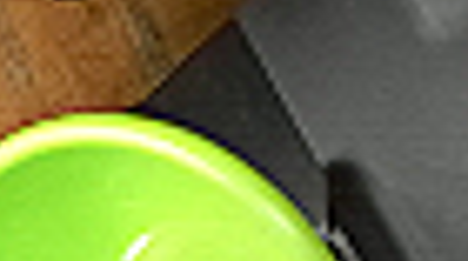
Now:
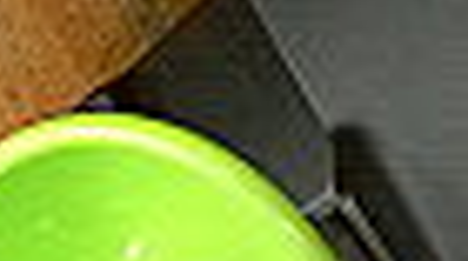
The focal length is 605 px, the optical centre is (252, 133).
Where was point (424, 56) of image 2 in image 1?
[411, 97]
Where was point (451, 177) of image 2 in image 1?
[437, 212]
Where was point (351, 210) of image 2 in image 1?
[342, 246]
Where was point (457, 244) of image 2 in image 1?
out of view
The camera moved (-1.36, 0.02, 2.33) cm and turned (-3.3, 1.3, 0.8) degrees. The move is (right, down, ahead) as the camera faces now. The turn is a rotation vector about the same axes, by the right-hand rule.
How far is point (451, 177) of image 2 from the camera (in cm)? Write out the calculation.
Same point in image 1: (437, 212)
Lens distortion: small
With the camera's turn undone = (437, 212) rotated by (3.3, -1.3, -0.8) degrees = (422, 174)
Disparity in x = 422 - 451 = -29 px
Pixels from centre = 422 - 252 = 170 px
Depth = (focal length × move right - pixels from centre × move ahead) / disparity = (605 × (-1.36) - 170 × 2.33) / (-29) = (-822.8 - 396.1) / (-29) = -1218.9 / (-29) = 42.0 cm
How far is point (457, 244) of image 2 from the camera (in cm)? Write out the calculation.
Same point in image 1: out of view, so can't triangulate
Depth ≈ 41.4 cm
